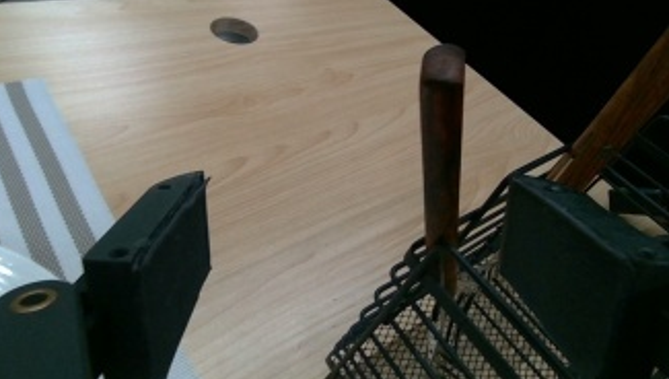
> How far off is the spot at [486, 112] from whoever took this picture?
~49.0 centimeters
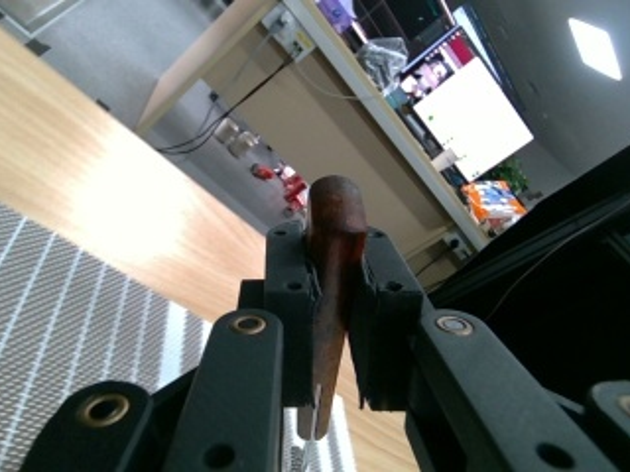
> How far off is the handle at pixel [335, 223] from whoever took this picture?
~8.7 centimeters
